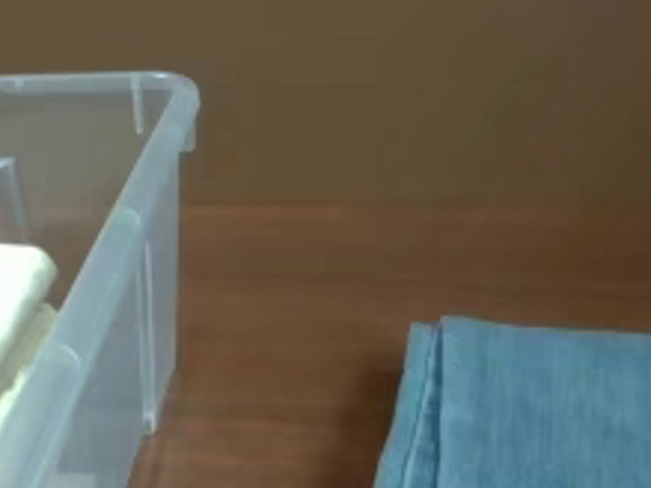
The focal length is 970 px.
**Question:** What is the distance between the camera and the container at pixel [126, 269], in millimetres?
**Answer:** I'd estimate 284 mm.

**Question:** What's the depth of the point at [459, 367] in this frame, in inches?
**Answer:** The point at [459, 367] sits about 15.2 in away.

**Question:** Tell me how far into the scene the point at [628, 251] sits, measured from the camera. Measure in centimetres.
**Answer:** Looks like 57.6 cm.

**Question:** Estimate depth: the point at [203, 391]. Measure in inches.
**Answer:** Roughly 17.6 in.

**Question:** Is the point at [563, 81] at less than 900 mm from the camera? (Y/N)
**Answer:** Y

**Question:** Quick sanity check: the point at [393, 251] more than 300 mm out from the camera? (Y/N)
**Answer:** Y

